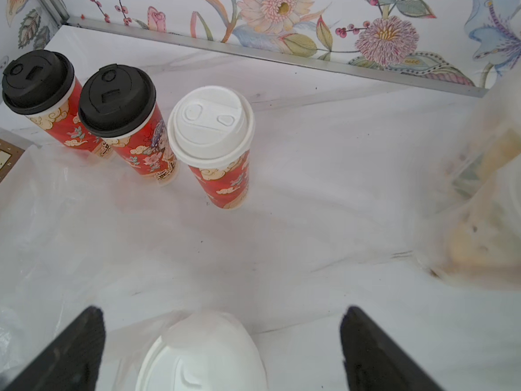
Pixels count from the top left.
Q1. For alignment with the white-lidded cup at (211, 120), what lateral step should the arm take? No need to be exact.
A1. Left by 0.01 metres

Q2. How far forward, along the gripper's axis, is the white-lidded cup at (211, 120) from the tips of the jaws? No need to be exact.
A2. 0.21 metres

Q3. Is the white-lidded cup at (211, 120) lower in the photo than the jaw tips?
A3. No

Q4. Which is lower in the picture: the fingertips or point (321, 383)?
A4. Point (321, 383)

